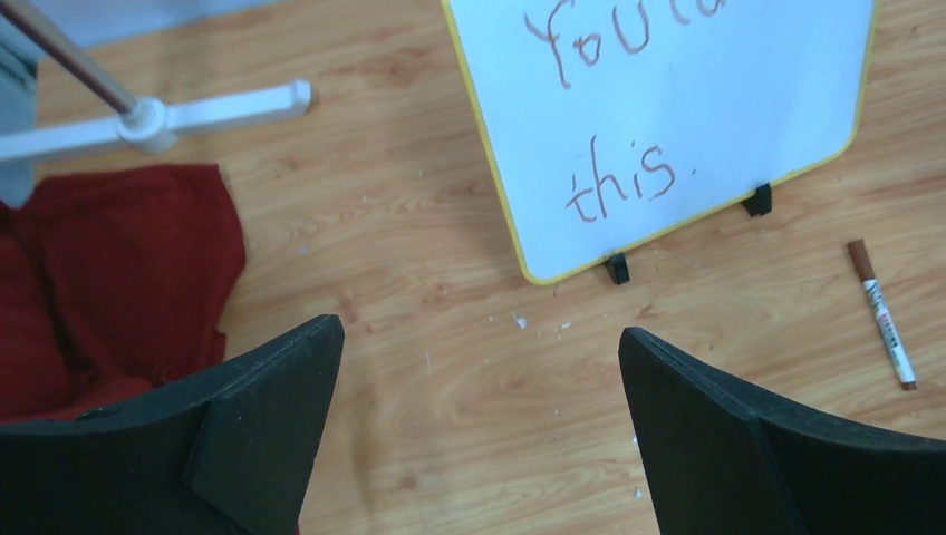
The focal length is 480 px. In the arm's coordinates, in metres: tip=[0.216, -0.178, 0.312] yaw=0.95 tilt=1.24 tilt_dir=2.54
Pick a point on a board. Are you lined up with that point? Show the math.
Board: pixel (714, 99)
Where the gripper would land, going straight down: (499, 415)
Error right in the picture ≈ 0.174 m
Error up in the picture ≈ 0.238 m
Picture right, in the arm's axes = (cos(yaw), sin(yaw)) = (cos(0.95), sin(0.95)) = (0.582, 0.813)
Picture up, in the arm's axes = (-sin(yaw), cos(yaw)) = (-0.813, 0.582)
Move = error right · picture right + error up · picture up = 0.174 · (0.582, 0.813) + 0.238 · (-0.813, 0.582) = (-0.092, 0.280) m
Target = tip + move = (0.216, -0.178) + (-0.092, 0.280) = (0.124, 0.102) m
Length of the move = √((-0.092)² + 0.280²) = 0.295 m
Lined up (within 0.02 m)? 0.295 ≥ 0.02, so no
